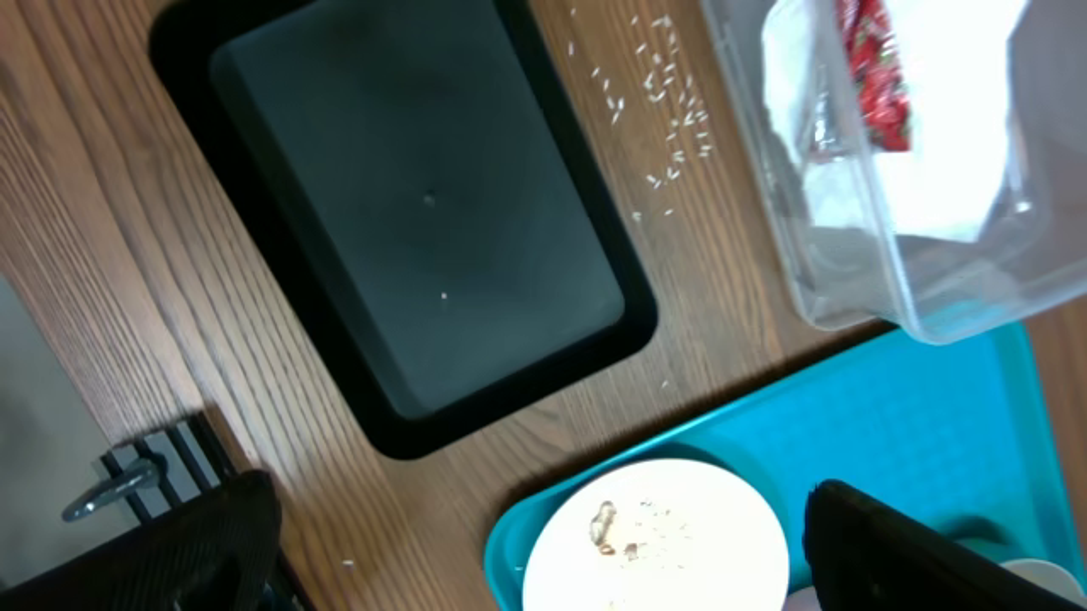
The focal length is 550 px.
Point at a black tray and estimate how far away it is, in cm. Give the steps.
Pixel: (450, 257)
Edge pixels: (261, 248), (566, 100)
Apparent span = √((566 − 261)² + (248 − 100)²) = 339 px
Real span ≈ 20.3 cm
Distance from the camera = focal length × real span / apparent span = 550 × 20.3 / 339 = 32.9 cm
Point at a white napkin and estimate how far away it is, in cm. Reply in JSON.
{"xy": [941, 179], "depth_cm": 34.2}
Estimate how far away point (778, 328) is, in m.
0.380
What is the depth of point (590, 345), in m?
0.363
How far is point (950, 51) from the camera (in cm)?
32.1
